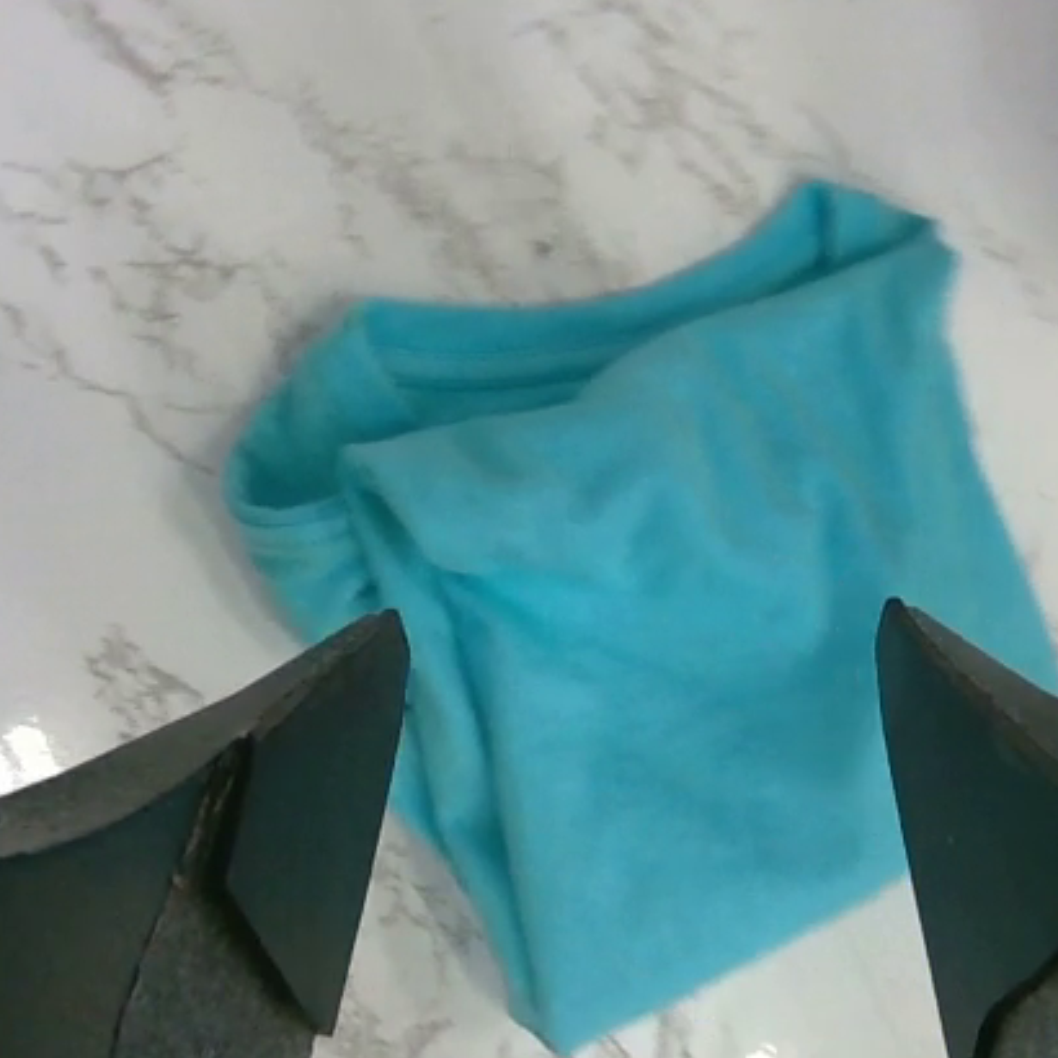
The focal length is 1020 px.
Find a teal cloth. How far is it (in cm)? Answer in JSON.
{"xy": [641, 509], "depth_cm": 26.9}
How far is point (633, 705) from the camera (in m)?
0.288
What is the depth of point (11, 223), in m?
0.244
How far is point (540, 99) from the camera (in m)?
0.299
